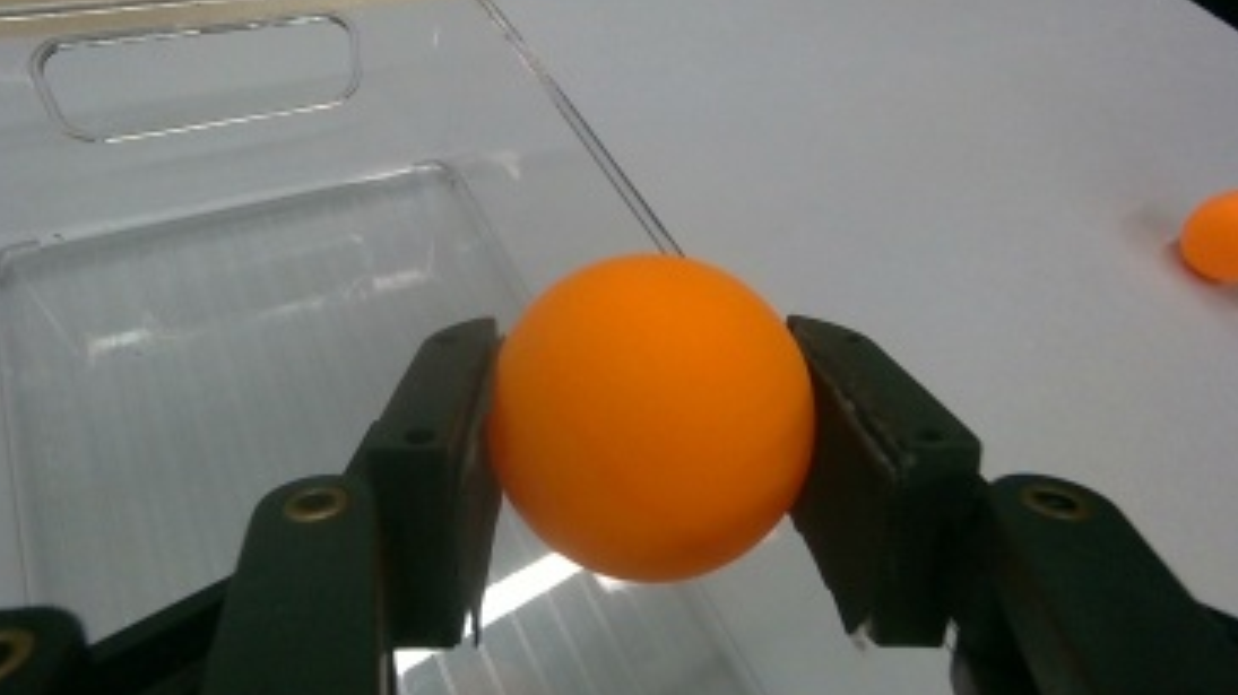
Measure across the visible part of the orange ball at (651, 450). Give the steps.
True size ≈ 3.4 cm
Endpoints: (651, 255), (651, 578)
Size in the image = 578 - 255 = 323 px
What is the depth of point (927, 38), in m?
0.417
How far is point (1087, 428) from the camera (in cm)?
26.7
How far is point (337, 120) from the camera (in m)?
0.291
